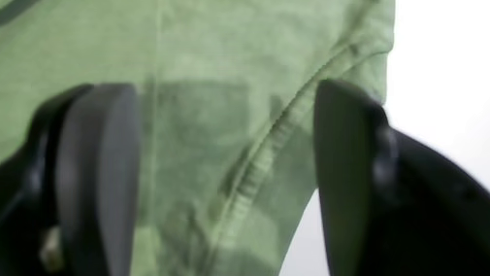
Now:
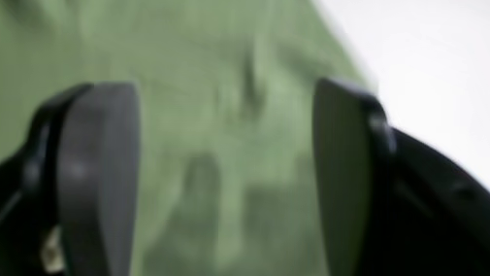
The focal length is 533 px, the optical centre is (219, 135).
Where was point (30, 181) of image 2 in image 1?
on the gripper
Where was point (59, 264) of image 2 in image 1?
on the gripper
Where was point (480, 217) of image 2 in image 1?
on the gripper
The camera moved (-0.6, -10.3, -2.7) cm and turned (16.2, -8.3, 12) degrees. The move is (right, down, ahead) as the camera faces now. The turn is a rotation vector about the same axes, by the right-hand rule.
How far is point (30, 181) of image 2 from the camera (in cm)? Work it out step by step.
Same point in image 1: it moves with the camera, so can't triangulate
Estimated depth ~ 8.4 cm
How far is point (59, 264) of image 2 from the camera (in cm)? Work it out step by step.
Same point in image 1: it moves with the camera, so can't triangulate
Estimated depth ~ 9.2 cm
